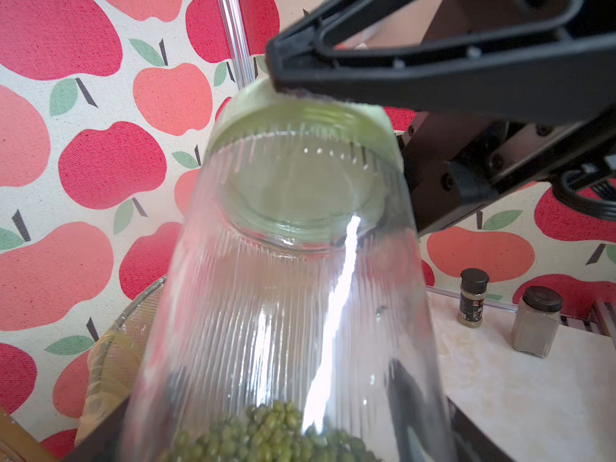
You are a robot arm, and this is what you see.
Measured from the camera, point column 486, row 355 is 47.9 centimeters away.
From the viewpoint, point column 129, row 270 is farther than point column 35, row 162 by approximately 13.0 centimeters.
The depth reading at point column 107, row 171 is 44.2 centimeters.
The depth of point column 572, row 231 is 50.5 centimeters.
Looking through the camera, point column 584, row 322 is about 53.8 centimeters away.
